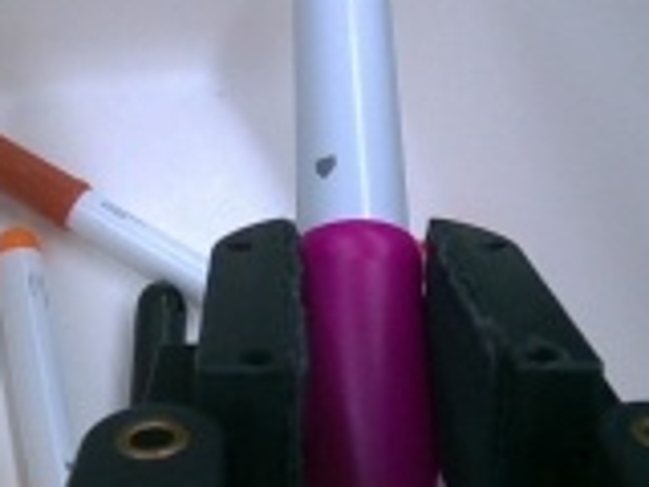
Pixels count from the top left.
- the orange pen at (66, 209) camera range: 28.6cm
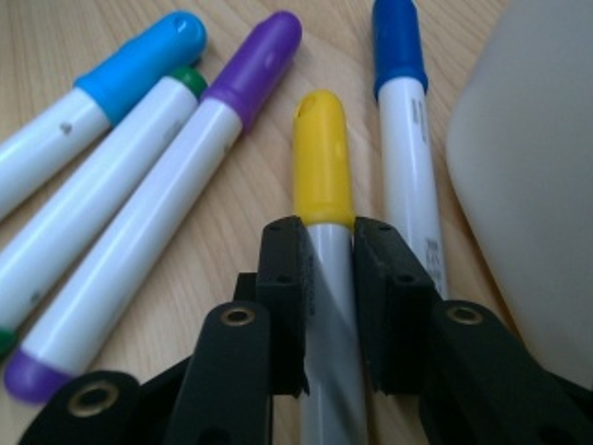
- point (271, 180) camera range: 12.6cm
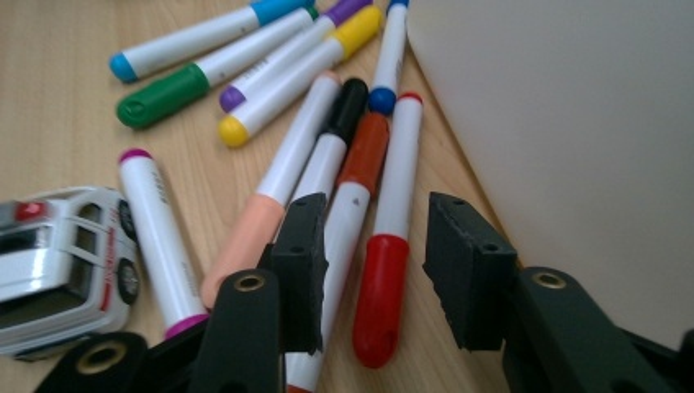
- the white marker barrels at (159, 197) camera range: 15.0cm
